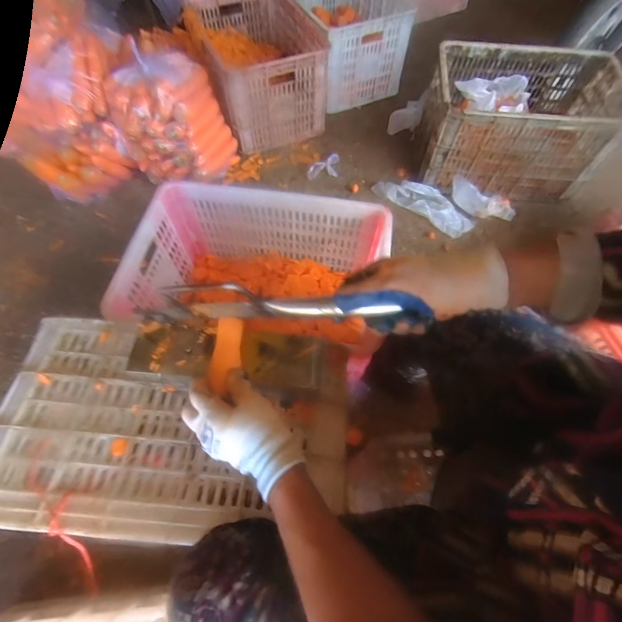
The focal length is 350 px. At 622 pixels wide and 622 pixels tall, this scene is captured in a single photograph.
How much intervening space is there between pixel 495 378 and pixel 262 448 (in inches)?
11.01

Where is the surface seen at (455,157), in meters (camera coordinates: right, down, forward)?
(0.479, -0.506, 1.146)

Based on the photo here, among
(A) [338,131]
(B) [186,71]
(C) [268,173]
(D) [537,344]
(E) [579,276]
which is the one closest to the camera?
(E) [579,276]

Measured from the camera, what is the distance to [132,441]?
1.580 feet

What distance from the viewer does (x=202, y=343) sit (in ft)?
1.58

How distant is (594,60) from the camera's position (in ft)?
3.75

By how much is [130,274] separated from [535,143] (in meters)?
1.21

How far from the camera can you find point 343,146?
4.662ft

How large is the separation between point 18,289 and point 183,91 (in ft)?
2.54

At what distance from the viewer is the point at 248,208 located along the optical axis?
2.798 ft

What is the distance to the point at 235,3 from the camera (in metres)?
1.35

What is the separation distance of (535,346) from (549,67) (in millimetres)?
1272

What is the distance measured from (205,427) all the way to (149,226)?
0.57 m

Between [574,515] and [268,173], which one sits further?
[268,173]

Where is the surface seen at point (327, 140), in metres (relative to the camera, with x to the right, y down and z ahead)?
(0.067, -0.695, 1.415)

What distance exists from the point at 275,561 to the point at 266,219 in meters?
0.74

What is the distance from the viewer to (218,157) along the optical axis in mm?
1269

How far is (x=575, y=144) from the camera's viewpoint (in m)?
1.06

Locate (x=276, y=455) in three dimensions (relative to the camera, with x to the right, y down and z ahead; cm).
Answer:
(-3.4, 14.0, 33.6)

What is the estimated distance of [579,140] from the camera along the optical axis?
1044 mm

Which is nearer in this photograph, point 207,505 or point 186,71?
point 207,505

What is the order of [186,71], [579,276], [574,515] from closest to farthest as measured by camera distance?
[574,515]
[579,276]
[186,71]

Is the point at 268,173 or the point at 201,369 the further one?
the point at 268,173
